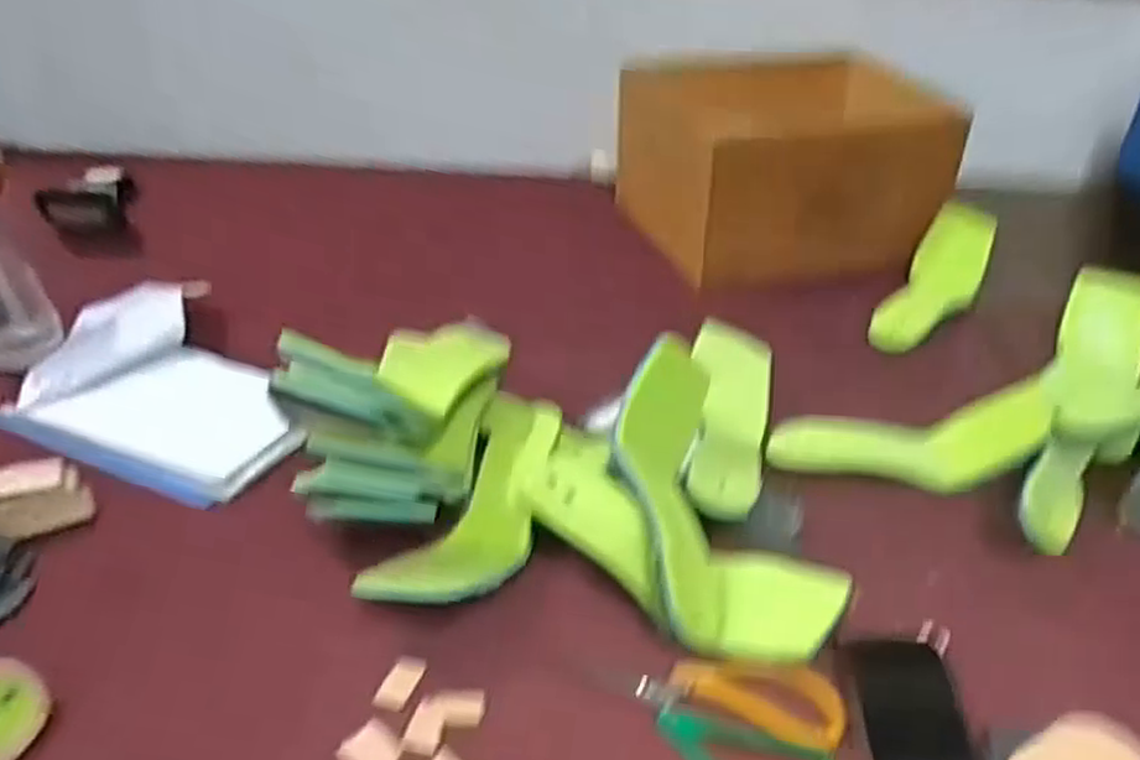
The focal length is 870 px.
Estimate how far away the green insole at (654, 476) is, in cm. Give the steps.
Endpoints: (664, 333), (685, 646)
Actual size ≈ 22.1 cm
Apparent size = √((685 − 664)² + (646 − 333)²) = 314 px
Distance from the camera = focal length × actual size ÷ apparent size = 870 × 22.1 ÷ 314 = 61.2 cm
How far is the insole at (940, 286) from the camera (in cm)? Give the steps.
Endpoints: (985, 211), (892, 353)
Actual size ≈ 18.6 cm
Apparent size = √((985 − 892)² + (353 − 211)²) = 170 px
Distance from the camera = focal length × actual size ÷ apparent size = 870 × 18.6 ÷ 170 = 95.2 cm
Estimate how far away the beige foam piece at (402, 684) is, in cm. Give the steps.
Endpoints: (415, 658), (384, 709)
Actual size ≈ 3.8 cm
Apparent size = √((415 − 384)² + (709 − 658)²) = 60 px
Distance from the camera = focal length × actual size ÷ apparent size = 870 × 3.8 ÷ 60 = 55.1 cm
